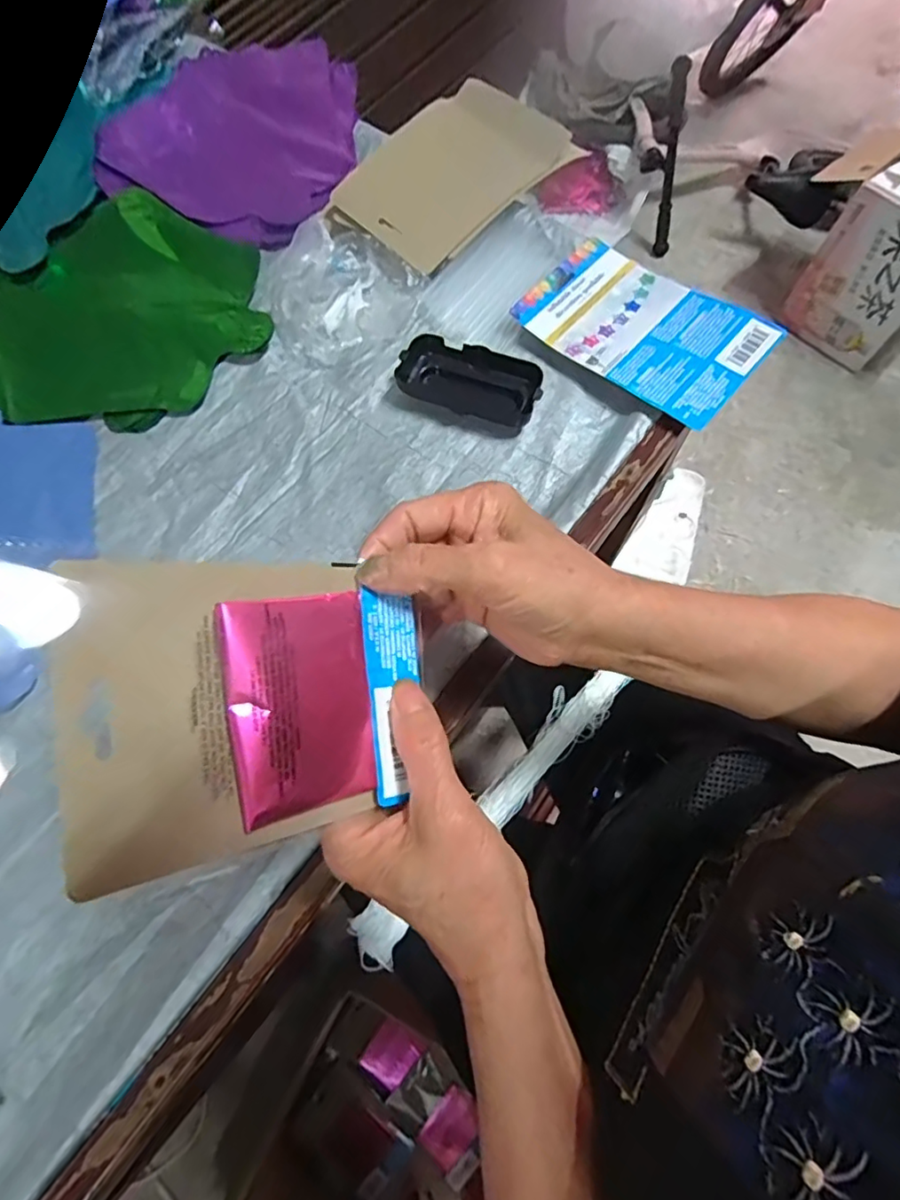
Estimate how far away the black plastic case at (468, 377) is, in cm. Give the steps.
Endpoints: (400, 353), (539, 398)
True size ≈ 11.5 cm
Apparent size = √((539 - 400)² + (398 - 353)²) = 146 px
Focal length ≈ 580 px
Distance = focal length × true size / apparent size = 580 × 11.5 / 146 = 45.7 cm
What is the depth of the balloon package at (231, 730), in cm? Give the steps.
Endpoints: (95, 559), (95, 900)
True size ≈ 14.3 cm
Apparent size = 900 - 559 = 341 px
Distance = focal length × true size / apparent size = 580 × 14.3 / 341 = 24.3 cm
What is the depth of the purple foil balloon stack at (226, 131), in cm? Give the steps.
Endpoints: (96, 142), (355, 142)
True size ≈ 25.4 cm
Apparent size = 355 - 96 = 259 px
Distance = focal length × true size / apparent size = 580 × 25.4 / 259 = 56.9 cm
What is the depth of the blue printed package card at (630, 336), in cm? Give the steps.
Endpoints: (544, 276), (741, 387)
True size ≈ 17.8 cm
Apparent size = √((741 - 544)² + (387 - 276)²) = 226 px
Distance = focal length × true size / apparent size = 580 × 17.8 / 226 = 45.7 cm
